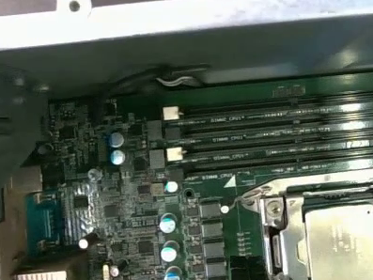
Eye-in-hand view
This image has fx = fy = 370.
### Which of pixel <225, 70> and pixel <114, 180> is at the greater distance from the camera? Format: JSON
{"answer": "pixel <114, 180>"}

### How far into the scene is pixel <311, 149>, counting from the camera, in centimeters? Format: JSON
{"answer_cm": 19.7}

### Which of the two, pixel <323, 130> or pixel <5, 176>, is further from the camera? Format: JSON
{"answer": "pixel <323, 130>"}

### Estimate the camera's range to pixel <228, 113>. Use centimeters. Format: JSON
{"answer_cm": 20.0}

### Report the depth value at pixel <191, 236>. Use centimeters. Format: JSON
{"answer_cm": 20.4}

